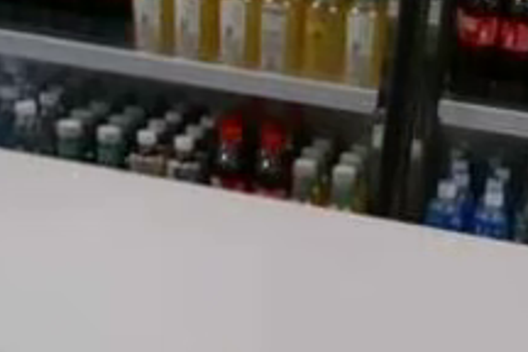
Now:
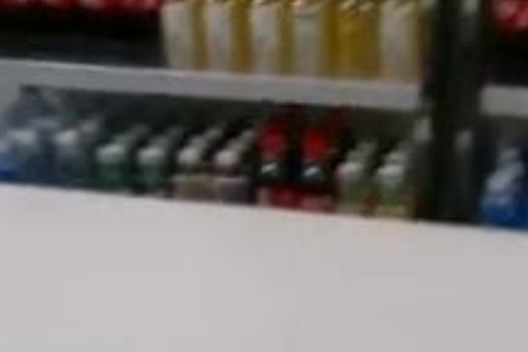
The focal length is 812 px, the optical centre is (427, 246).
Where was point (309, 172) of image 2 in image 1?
[263, 165]
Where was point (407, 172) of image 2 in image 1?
[358, 174]
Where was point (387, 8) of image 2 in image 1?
[354, 13]
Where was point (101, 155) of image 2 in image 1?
[58, 128]
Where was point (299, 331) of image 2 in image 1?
[243, 302]
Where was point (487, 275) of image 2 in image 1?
[422, 268]
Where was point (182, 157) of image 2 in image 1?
[139, 138]
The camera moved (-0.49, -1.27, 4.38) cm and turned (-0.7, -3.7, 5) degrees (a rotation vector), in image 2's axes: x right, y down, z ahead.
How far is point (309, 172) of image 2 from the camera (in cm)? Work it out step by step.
Same point in image 1: (263, 165)
Lens distortion: small
With the camera's turn undone = (263, 165) rotated by (0.7, 3.7, -5) degrees = (310, 168)
Parallax in y = 168 − 172 = -4 px, too small to triangulate
Depth ≈ 139.0 cm
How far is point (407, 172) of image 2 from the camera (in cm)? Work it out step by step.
Same point in image 1: (358, 174)
Lens distortion: small
With the camera's turn undone = (358, 174) rotated by (0.7, 3.7, -5) degrees = (404, 168)
Parallax in y = 168 − 172 = -4 px, too small to triangulate
Depth ≈ 141.3 cm
